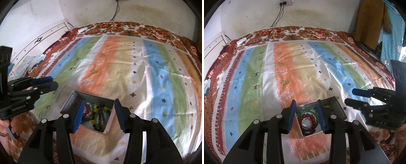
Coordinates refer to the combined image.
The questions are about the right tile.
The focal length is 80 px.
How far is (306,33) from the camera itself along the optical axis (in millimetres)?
807

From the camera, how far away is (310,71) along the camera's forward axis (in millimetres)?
405

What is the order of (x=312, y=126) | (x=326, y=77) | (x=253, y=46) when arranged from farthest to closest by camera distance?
(x=253, y=46), (x=326, y=77), (x=312, y=126)

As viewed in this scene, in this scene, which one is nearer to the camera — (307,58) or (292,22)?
(307,58)

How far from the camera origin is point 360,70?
0.493 metres

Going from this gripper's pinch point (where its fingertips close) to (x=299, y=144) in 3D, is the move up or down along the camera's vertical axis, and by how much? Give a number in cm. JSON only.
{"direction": "down", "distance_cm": 15.2}

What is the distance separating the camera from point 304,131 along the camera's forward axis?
214 millimetres

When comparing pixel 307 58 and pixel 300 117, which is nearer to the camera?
pixel 300 117

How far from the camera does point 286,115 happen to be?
79mm

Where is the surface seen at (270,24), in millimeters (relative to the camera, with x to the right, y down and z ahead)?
(-450, -745, 692)

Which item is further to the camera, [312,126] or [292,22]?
[292,22]

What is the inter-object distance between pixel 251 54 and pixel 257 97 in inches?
16.30

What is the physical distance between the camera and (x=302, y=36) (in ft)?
2.471

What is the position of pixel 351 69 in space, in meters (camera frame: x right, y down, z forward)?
(0.313, -0.095, 0.474)

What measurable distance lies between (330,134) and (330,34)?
1087mm

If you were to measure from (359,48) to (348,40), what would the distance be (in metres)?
0.219

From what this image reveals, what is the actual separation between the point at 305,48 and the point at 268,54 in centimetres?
29.1

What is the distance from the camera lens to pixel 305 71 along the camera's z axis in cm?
40.1

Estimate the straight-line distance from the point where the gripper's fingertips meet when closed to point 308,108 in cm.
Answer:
11.8

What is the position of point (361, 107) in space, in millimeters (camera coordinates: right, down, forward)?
(99, 42, 107)

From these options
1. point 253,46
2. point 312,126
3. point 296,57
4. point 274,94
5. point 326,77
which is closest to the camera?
point 312,126

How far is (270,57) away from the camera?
45.2cm

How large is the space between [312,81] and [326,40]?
70.7 centimetres

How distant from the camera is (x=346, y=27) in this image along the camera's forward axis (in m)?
0.952

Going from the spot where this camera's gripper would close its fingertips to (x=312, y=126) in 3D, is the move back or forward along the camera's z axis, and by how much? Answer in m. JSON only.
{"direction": "forward", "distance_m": 0.097}

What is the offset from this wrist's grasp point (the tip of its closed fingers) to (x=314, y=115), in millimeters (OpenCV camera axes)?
(29, 77, 120)

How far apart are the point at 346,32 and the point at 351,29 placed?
0.813 ft
